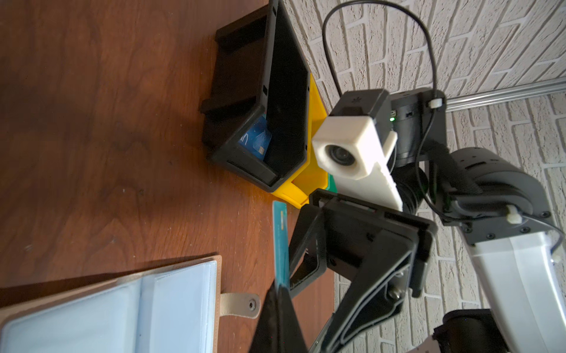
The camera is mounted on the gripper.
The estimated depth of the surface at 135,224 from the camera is 15.0 centimetres.
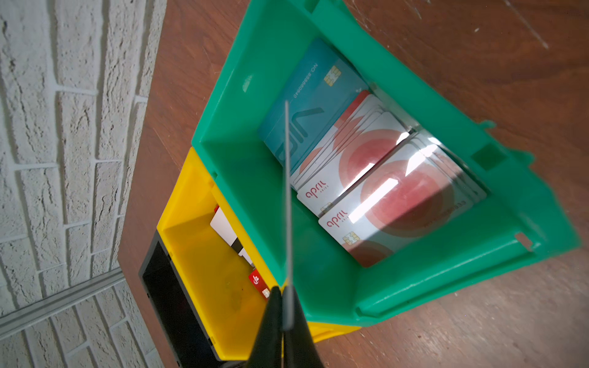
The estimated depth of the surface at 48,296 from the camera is 58.4 centimetres.
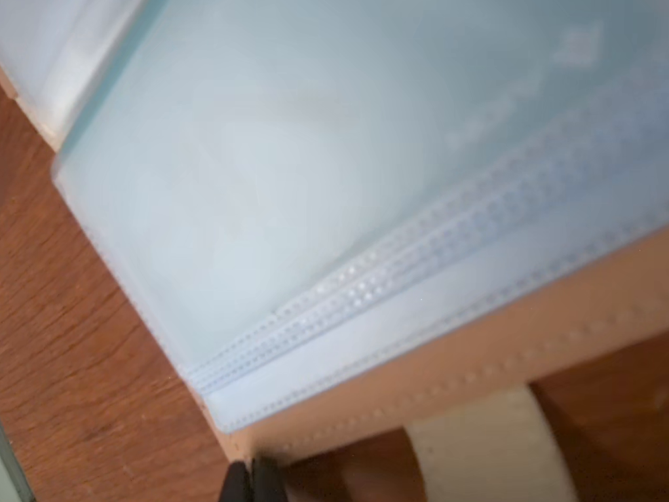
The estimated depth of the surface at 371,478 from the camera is 9.0 centimetres.
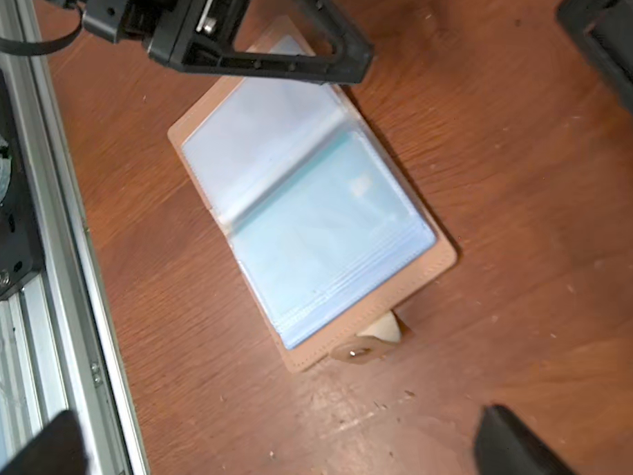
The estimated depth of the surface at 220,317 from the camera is 28.3 centimetres.
